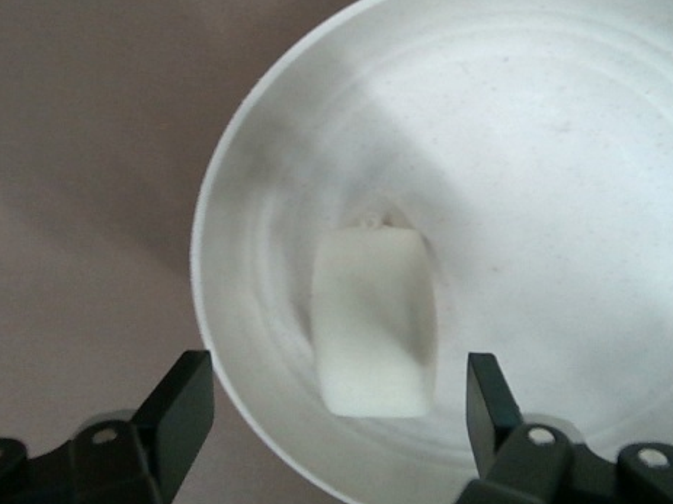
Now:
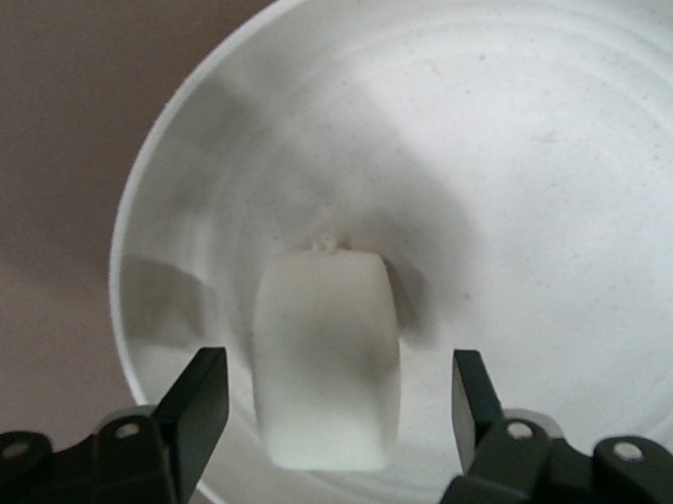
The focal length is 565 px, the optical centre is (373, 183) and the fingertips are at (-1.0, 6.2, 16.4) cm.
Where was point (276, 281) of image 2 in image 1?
[330, 252]
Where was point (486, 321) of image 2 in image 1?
[512, 292]
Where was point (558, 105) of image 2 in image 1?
[572, 99]
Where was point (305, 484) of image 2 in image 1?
[355, 429]
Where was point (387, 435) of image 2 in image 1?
[427, 385]
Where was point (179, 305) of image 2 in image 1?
[247, 273]
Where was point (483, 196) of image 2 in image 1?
[507, 180]
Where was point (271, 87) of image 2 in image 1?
[325, 87]
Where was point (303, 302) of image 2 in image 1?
[355, 267]
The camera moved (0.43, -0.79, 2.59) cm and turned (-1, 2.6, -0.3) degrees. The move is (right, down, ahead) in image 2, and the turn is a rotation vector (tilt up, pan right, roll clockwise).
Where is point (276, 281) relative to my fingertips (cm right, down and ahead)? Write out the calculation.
In image 1: (330, 252)
Lens distortion: small
With the camera's turn undone = (330, 252) rotated by (1, -2.6, 0.3) degrees = (304, 242)
Shift in y = 242 - 281 = -39 px
Pixels from centre = 242 - 183 = 59 px
Depth = (focal length * move down - pixels from centre * move ahead) / shift = (565 * (-0.79) - 59 * 2.59) / (-39) = (-446.35 - 152.81) / (-39) = -599.16 / (-39) = 15.4 cm
Right of the camera = (x - centre x) * depth / focal length = (276 - 373) * 15.4 / 565 = -2.6 cm
Down from the camera = (y - centre y) * depth / focal length = (281 - 183) * 15.4 / 565 = 2.7 cm
From the fingertips = (right, down, depth) - fingertips = (-2.6, 2.7, 15.4) - (-1.0, 6.2, 16.4) = (-1.6, -3.5, -1.0) cm
Between the fingers? no
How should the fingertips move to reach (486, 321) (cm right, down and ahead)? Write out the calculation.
In image 1: (512, 292)
Lens distortion: small
With the camera's turn undone = (512, 292) rotated by (1, -2.6, 0.3) degrees = (484, 281)
Shift in y = 281 - 321 = -40 px
Pixels from centre = 281 - 183 = 98 px
Depth = (focal length * move down - pixels from centre * move ahead) / shift = (565 * (-0.79) - 98 * 2.59) / (-40) = (-446.35 - 253.82) / (-40) = -700.17 / (-40) = 17.5 cm
Right of the camera = (x - centre x) * depth / focal length = (486 - 373) * 17.5 / 565 = 3.5 cm
Down from the camera = (y - centre y) * depth / focal length = (321 - 183) * 17.5 / 565 = 4.3 cm
From the fingertips = (right, down, depth) - fingertips = (3.5, 4.3, 17.5) - (-1.0, 6.2, 16.4) = (4.5, -1.9, 1.1) cm
Between the fingers? maybe
